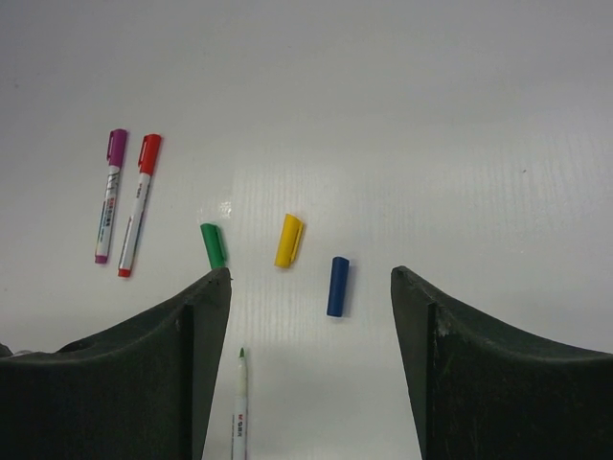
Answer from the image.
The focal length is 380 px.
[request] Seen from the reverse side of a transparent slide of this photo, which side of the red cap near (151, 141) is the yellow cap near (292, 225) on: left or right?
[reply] left
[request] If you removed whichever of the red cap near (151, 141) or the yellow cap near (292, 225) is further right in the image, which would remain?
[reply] the red cap
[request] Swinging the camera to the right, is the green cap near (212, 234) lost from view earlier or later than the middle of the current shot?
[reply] earlier
